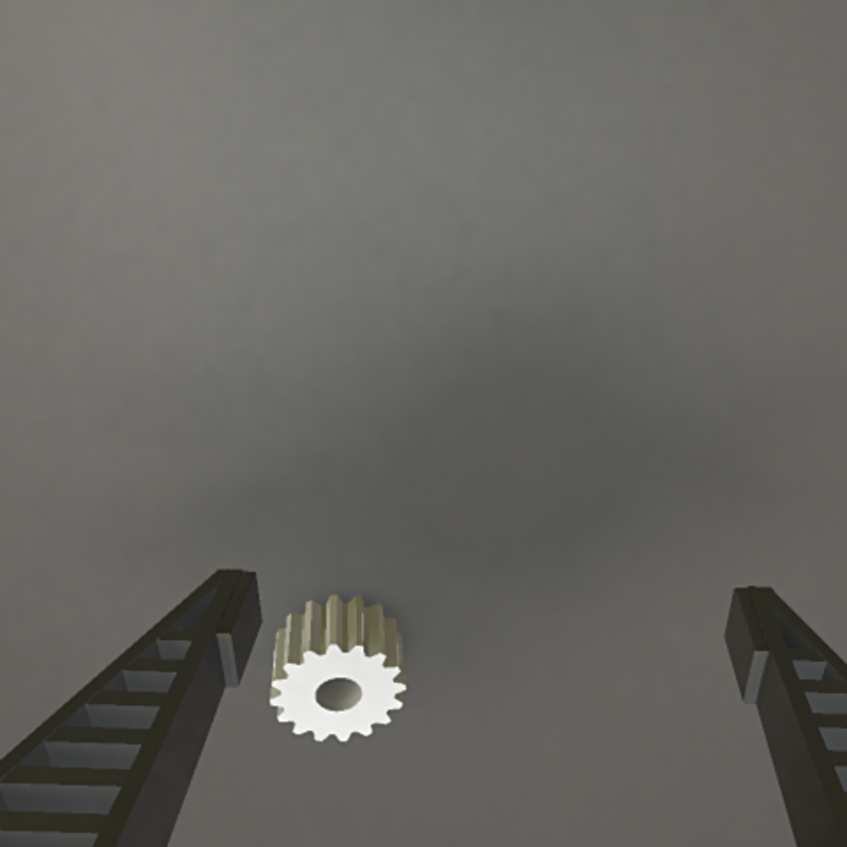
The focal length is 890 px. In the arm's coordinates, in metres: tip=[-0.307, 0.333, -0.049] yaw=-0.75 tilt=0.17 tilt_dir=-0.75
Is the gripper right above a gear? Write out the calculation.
Gear: pixel (337, 652)
Going straight down, the gripper lands at: (460, 447)
Offset right in the picture ≈ -0.026 m
Offset up in the picture ≈ -0.037 m
Picture right, in the arm's axes = (cos(yaw), sin(yaw)) = (cos(-0.75), sin(-0.75)) = (0.732, -0.682)
Picture up, in the arm's axes = (-sin(yaw), cos(yaw)) = (0.682, 0.732)
Move = offset right × picture right + offset up × picture up = -0.026 × (0.732, -0.682) + (-0.037) × (0.682, 0.732) = (-0.044, -0.009) m
Goal = tip + move = (-0.307, 0.333) + (-0.044, -0.009) = (-0.351, 0.324) m
Distance to move = √((-0.044)² + (-0.009)²) = 0.045 m
Lined up (within 0.02 m)? 0.045 ≥ 0.02, so no
